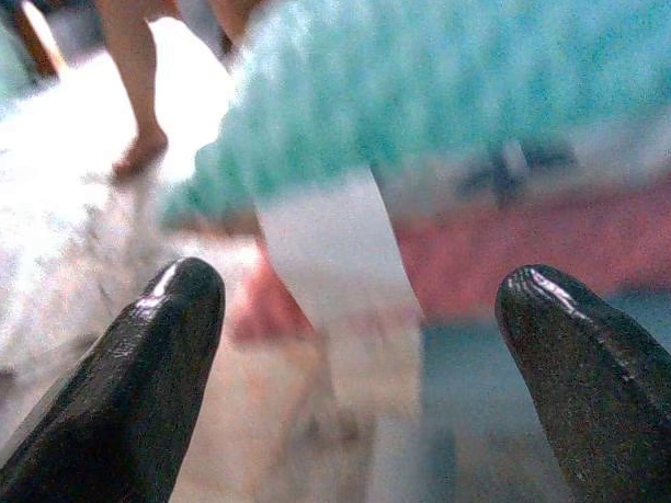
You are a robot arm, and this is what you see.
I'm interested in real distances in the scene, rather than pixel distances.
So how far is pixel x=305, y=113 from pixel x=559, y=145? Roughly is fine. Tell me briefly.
approx 9cm
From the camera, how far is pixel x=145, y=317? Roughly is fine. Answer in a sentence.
It's roughly 7cm from the lens.
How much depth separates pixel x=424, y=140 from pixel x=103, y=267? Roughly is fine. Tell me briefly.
72cm farther.
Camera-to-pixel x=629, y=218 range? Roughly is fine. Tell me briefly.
18cm from the camera.
